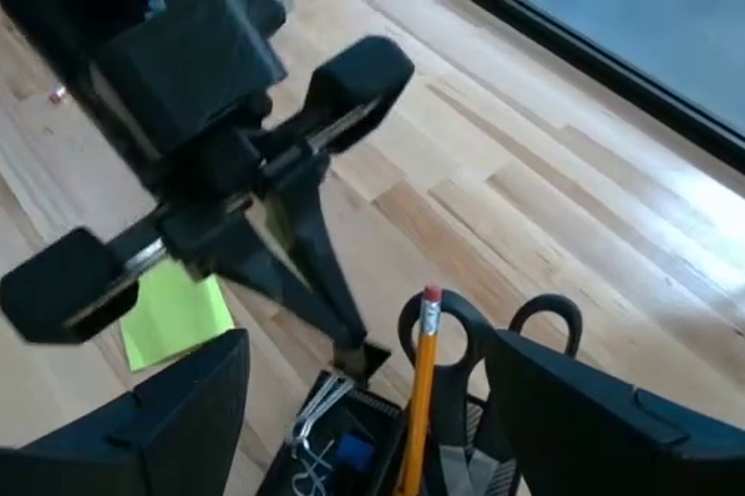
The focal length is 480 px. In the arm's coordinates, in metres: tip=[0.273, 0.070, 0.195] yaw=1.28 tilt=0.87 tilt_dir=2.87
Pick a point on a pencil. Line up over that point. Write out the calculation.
Pencil: pixel (410, 474)
Where the gripper would land: (353, 462)
Error right in the picture ~ 0.024 m
Error up in the picture ~ -0.013 m
Picture right, in the arm's axes = (cos(yaw), sin(yaw)) = (cos(1.28), sin(1.28)) = (0.287, 0.958)
Picture up, in the arm's axes = (-sin(yaw), cos(yaw)) = (-0.958, 0.287)
Move = error right * picture right + error up * picture up = 0.024 * (0.287, 0.958) + (-0.013) * (-0.958, 0.287) = (0.019, 0.019) m
Goal = tip + move = (0.273, 0.070) + (0.019, 0.019) = (0.292, 0.089) m
Length of the move = sqrt(0.019**2 + 0.019**2) = 0.027 m
Already lined up (within 0.02 m)? 0.027 >= 0.02, so no
